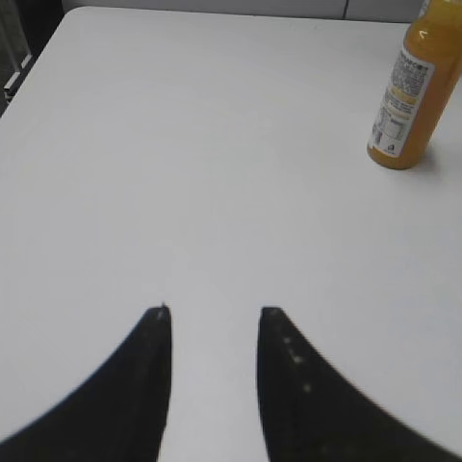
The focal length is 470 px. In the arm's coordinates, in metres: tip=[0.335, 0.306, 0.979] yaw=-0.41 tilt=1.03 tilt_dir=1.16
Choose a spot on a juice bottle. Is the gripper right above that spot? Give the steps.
Juice bottle: pixel (420, 87)
Spot straight below the gripper: below the picture
Error right in the picture ≈ 0.176 m
Error up in the picture ≈ 0.289 m
Picture right, in the arm's axes = (cos(yaw), sin(yaw)) = (cos(-0.41), sin(-0.41)) = (0.917, -0.399)
Picture up, in the arm's axes = (-sin(yaw), cos(yaw)) = (0.399, 0.917)
Move = error right × picture right + error up × picture up = 0.176 × (0.917, -0.399) + 0.289 × (0.399, 0.917) = (0.277, 0.195) m
Goal = tip + move = (0.335, 0.306) + (0.277, 0.195) = (0.612, 0.501) m
Distance to move = √(0.277² + 0.195²) = 0.339 m
Lined up (within 0.02 m)? 0.339 ≥ 0.02, so no
